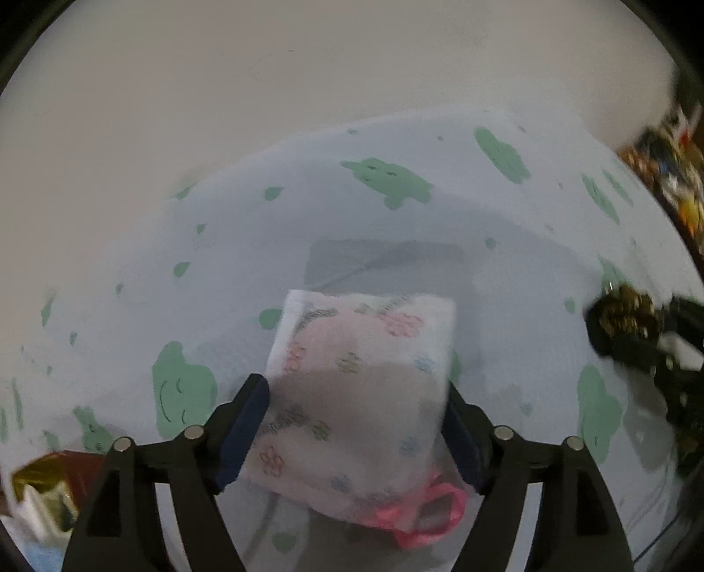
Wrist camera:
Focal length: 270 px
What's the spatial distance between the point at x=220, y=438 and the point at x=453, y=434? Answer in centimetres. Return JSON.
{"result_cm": 7.5}
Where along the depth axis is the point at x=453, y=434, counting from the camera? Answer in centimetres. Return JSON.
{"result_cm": 7.9}
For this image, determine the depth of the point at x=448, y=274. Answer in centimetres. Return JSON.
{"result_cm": 12.4}
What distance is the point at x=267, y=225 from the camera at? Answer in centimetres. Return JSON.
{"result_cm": 14.4}
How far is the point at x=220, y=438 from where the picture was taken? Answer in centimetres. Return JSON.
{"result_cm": 6.6}
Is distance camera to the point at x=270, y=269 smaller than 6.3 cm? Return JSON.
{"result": false}
